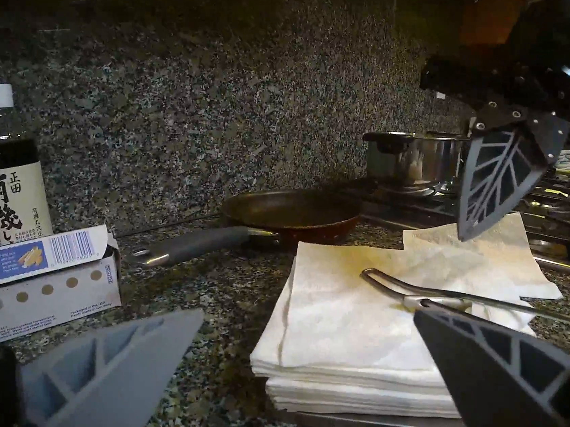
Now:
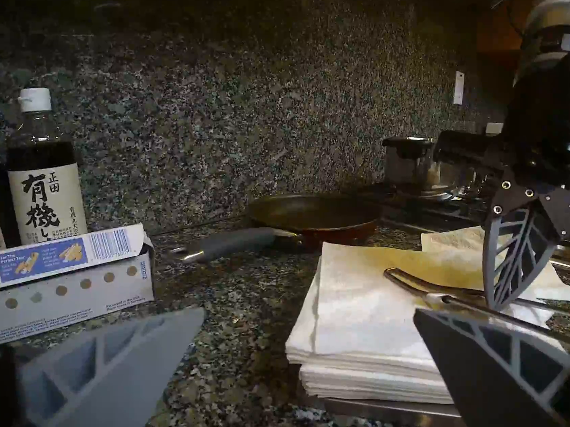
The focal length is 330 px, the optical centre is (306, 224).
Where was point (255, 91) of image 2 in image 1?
[231, 84]
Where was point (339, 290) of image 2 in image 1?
[312, 293]
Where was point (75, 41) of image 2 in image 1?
[41, 34]
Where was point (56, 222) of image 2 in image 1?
[18, 224]
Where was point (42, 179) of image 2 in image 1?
[3, 179]
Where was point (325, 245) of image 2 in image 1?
[300, 245]
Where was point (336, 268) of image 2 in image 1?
[311, 269]
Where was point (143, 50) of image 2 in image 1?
[112, 41]
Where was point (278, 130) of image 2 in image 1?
[256, 125]
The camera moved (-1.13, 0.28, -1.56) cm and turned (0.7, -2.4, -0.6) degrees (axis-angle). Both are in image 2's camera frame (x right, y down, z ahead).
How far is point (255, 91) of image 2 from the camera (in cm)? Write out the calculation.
Same point in image 1: (231, 84)
Lens distortion: small
Without the rotation = (231, 84) rotated by (-0.7, 2.4, 0.6) degrees = (247, 89)
Parallax in x = 247 - 255 = -8 px, too small to triangulate
Estimated depth ≈ 55.5 cm
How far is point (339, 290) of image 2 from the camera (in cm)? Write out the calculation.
Same point in image 1: (312, 293)
Lens distortion: small
Without the rotation = (312, 293) rotated by (-0.7, 2.4, 0.6) degrees = (325, 297)
Parallax in x = 325 - 339 = -14 px
Pixels from centre = 325 - 306 = 19 px
Depth = (focal length · move right - pixels from centre · move ahead) / parallax = (330 · (-1.13) - 19 · (-1.56)) / (-14) = (-372.9 - (-29.64)) / (-14) = -343.26 / (-14) = 24.5 cm
